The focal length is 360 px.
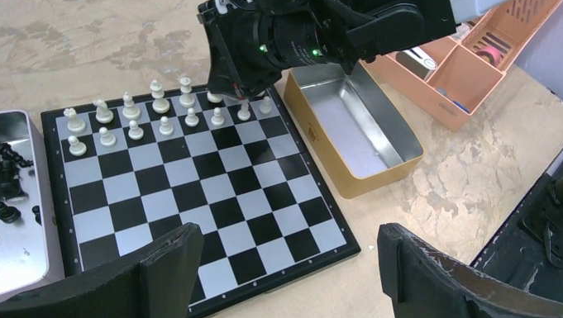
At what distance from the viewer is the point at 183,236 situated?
12.7 cm

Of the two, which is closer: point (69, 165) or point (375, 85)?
point (69, 165)

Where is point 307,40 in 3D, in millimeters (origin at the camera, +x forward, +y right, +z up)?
(290, 22, 96)

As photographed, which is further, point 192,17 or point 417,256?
point 192,17

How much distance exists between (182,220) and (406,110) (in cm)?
37.2

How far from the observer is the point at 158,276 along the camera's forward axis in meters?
0.105

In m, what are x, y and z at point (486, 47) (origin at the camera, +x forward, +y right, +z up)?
(0.611, 0.369, 0.201)

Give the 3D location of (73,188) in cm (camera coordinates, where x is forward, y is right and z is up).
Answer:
(38.4, -21.3, -3.1)

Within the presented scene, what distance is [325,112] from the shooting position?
51.5 cm

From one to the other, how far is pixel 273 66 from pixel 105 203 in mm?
222

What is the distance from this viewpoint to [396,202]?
0.451 metres

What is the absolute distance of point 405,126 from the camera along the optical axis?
465 millimetres

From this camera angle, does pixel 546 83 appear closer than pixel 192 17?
No

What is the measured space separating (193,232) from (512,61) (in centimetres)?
57.2

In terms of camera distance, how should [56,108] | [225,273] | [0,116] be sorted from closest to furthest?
1. [225,273]
2. [0,116]
3. [56,108]

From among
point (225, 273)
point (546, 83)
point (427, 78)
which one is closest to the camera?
point (225, 273)

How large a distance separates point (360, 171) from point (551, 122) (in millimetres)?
405

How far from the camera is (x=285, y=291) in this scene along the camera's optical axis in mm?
370

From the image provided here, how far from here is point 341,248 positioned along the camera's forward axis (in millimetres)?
388

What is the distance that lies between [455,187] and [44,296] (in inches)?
19.64

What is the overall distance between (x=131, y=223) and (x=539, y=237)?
50.2cm

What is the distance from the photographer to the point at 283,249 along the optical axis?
14.87 inches

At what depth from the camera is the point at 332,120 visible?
509 mm
